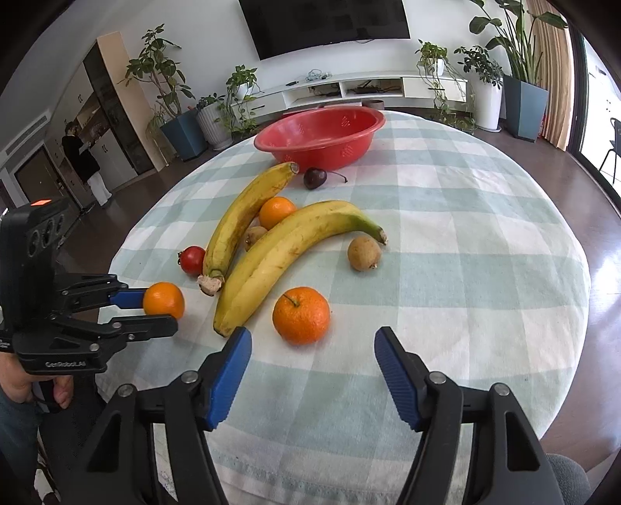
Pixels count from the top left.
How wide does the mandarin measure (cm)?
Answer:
3.8 cm
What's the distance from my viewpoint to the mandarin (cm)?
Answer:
14.3 cm
